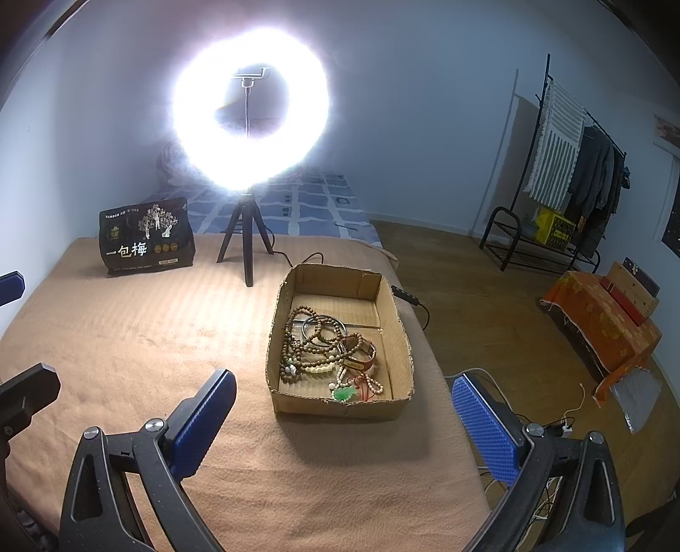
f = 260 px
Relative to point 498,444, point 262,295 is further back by forty-two centimetres.
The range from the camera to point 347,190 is one hundred twenty-four centimetres.
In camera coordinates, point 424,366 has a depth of forty-one centimetres.
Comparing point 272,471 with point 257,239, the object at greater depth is point 257,239.
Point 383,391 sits thirty-four centimetres from the camera.
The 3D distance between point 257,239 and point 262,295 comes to twenty-four centimetres.
